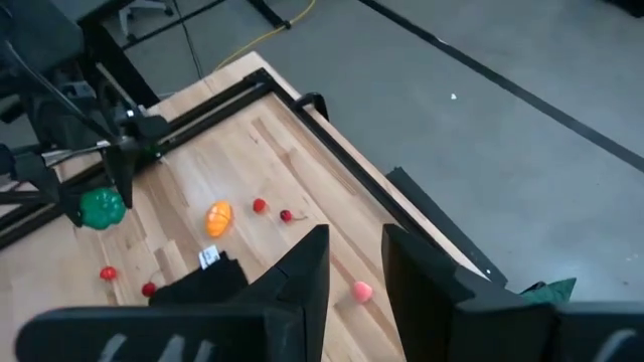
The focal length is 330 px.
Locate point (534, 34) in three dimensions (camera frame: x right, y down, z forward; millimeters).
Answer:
(1300, -927, 2034)

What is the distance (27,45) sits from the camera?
0.299 meters

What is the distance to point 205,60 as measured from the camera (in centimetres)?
232.4

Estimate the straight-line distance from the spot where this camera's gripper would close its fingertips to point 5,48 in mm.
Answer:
379

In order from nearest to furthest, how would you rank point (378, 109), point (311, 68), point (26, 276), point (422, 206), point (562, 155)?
point (26, 276)
point (422, 206)
point (562, 155)
point (378, 109)
point (311, 68)

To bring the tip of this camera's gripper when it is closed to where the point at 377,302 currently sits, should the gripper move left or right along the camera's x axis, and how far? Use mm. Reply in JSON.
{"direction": "right", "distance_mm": 70}

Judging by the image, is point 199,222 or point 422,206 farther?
point 422,206

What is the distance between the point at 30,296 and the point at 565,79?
237.2 centimetres

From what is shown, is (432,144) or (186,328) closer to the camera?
(186,328)

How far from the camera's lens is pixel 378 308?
0.524 metres

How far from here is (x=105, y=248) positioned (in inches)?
25.72

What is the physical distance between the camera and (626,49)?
1.862 m

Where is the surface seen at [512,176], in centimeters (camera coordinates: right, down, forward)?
(87.9, -2.7, 154.7)

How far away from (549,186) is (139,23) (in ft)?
10.529

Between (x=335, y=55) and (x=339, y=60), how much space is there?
60 mm

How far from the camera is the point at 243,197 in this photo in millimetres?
671

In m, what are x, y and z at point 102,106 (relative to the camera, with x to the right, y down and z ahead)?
(-0.240, -0.081, 0.345)

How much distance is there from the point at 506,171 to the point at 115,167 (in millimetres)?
1624

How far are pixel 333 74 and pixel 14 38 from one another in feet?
6.255

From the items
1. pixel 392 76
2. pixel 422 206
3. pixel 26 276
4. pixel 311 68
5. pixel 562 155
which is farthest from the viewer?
pixel 311 68

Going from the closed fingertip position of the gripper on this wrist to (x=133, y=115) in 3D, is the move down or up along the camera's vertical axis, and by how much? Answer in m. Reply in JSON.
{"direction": "up", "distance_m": 0.099}

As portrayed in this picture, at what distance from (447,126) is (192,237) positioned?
149.9 cm

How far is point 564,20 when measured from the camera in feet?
6.763

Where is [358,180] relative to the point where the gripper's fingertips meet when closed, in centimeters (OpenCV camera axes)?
(5.1, -2.2, 54.3)

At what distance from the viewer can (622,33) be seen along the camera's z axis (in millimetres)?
1932

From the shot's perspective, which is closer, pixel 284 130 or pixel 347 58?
pixel 284 130

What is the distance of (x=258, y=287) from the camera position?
0.213 ft
